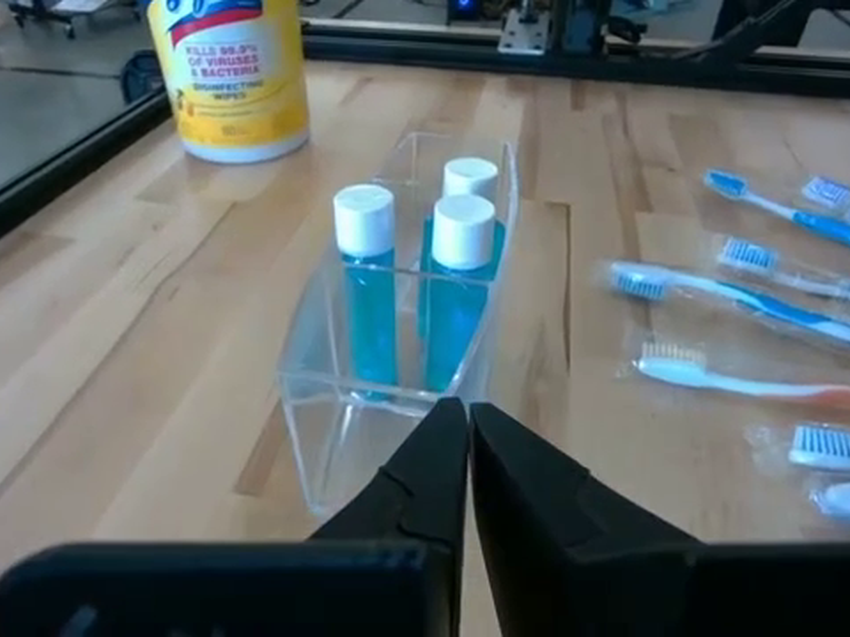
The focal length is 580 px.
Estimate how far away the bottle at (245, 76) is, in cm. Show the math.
Physical size ≈ 9.9 cm
Edges: (165, 84), (301, 72)
Apparent size = √((301 − 165)² + (84 − 72)²) = 137 px
Distance = focal length × physical size / apparent size = 580 × 9.9 / 137 = 41.9 cm
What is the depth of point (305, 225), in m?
0.380
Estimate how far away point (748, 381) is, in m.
0.267
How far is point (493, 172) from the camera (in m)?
0.228
